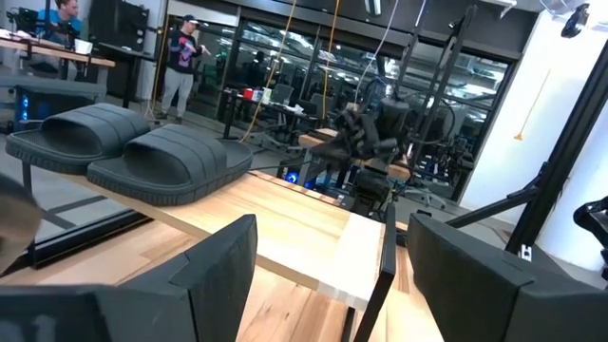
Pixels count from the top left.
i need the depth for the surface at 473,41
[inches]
180.7 inches

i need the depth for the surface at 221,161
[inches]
14.2 inches

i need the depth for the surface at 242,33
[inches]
197.1 inches

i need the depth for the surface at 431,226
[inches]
3.6 inches

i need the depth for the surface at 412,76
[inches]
188.6 inches

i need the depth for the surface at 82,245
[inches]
17.0 inches

